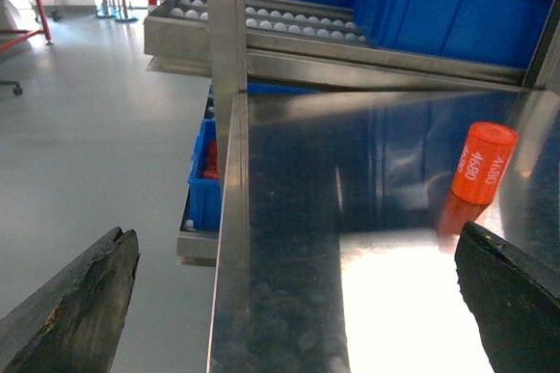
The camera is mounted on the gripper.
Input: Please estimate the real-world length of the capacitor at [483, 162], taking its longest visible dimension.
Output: about 9.3 centimeters
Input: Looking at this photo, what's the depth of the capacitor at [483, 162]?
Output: about 41.4 centimeters
